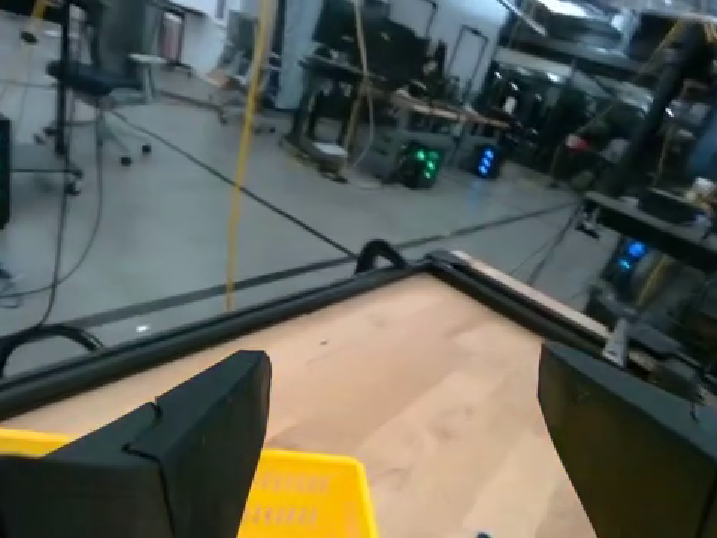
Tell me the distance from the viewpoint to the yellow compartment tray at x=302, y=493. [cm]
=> 28.8 cm
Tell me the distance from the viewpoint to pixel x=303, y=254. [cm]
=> 279.4 cm
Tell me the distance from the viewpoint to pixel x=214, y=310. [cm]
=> 202.8 cm
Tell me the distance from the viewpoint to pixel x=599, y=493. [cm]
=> 8.3 cm
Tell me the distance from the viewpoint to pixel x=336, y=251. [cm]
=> 297.0 cm
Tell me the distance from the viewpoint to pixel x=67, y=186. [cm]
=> 262.8 cm
